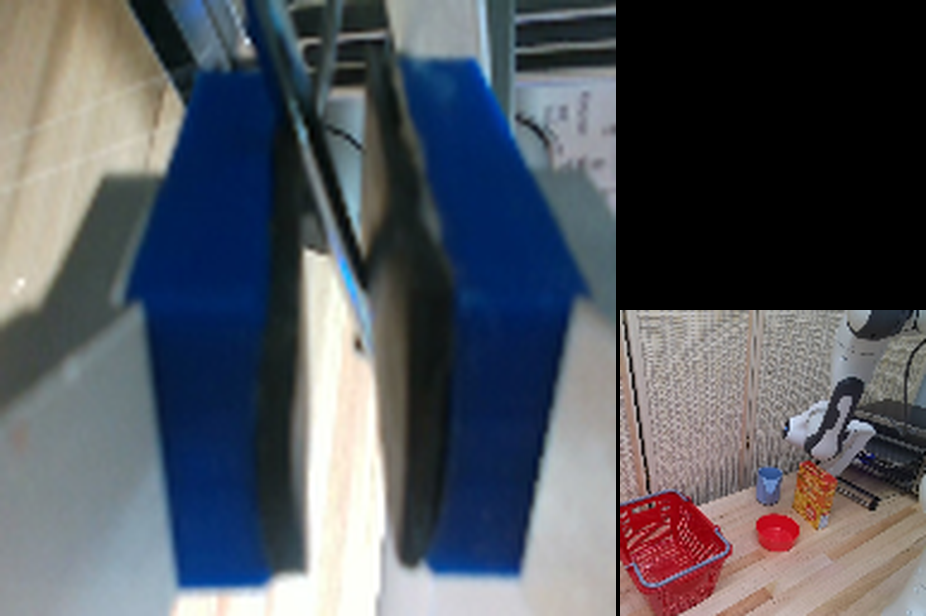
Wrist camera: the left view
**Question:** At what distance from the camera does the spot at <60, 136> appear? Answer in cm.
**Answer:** Approximately 17.5 centimetres.

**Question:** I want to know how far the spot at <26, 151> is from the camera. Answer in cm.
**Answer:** Approximately 16.4 centimetres.

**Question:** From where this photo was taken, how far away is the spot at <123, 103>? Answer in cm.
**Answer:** Approximately 19.7 centimetres.

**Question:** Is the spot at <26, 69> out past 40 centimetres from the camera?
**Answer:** No.

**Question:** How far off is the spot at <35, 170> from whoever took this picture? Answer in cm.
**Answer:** Approximately 16.7 centimetres.

